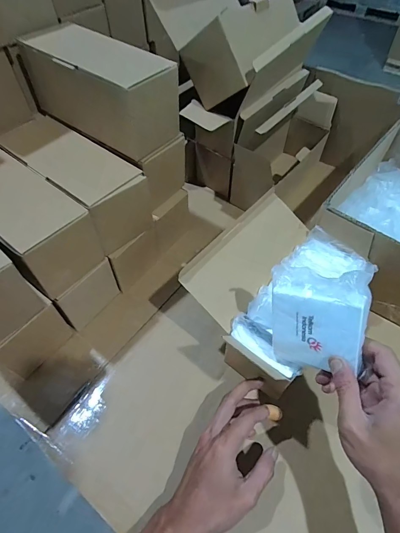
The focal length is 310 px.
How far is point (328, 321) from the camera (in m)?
0.310
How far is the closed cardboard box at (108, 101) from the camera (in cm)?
44.2
